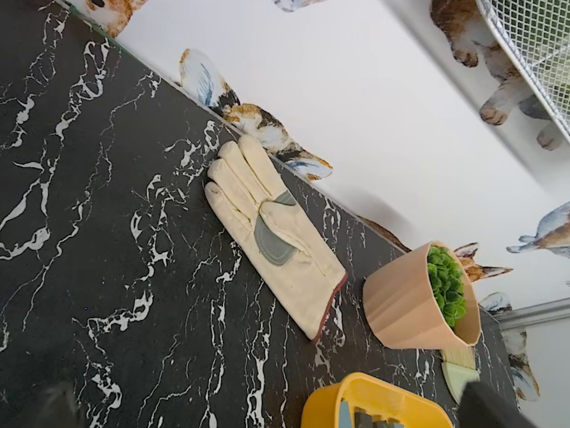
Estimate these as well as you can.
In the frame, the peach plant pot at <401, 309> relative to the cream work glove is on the right.
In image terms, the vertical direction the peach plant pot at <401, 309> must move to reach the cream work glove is up.
